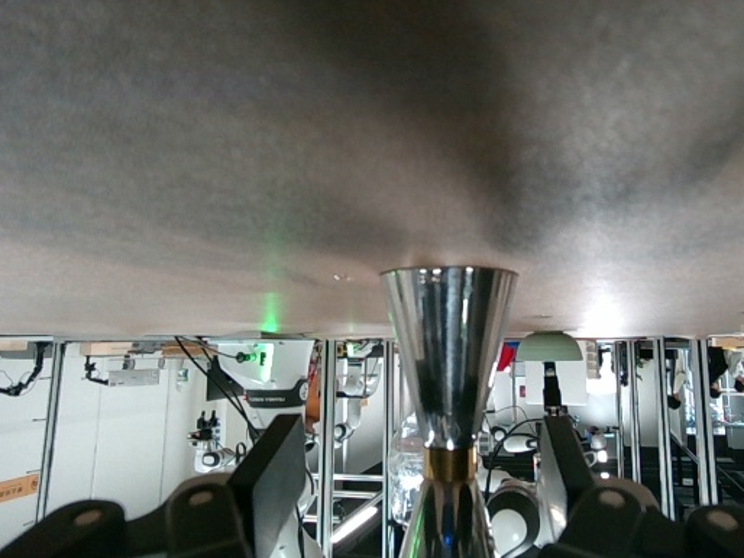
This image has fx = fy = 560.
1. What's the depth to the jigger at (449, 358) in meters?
0.151 meters
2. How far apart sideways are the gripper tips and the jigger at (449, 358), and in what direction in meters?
0.009 meters right
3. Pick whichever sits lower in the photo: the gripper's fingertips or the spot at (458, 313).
the gripper's fingertips
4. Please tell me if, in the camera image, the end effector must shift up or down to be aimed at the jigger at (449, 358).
up
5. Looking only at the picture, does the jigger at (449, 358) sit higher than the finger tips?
yes
